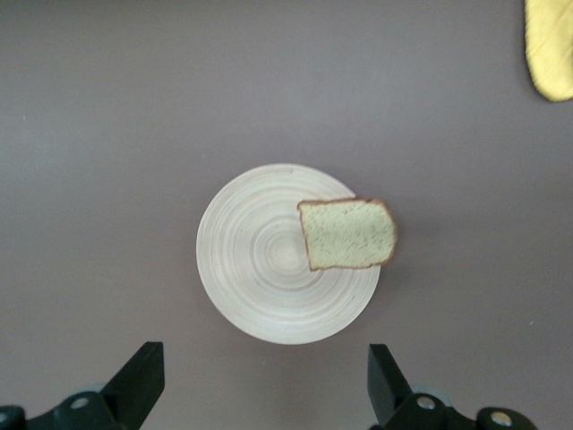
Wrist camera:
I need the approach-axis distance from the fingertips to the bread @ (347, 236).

36.0 centimetres.

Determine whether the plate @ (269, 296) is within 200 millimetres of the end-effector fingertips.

Nope.

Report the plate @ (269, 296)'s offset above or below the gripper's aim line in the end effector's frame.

Down by 10.8 centimetres.

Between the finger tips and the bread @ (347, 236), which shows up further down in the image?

The finger tips.

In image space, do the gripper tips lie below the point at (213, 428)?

Nope.

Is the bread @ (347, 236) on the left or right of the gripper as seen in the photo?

Right.

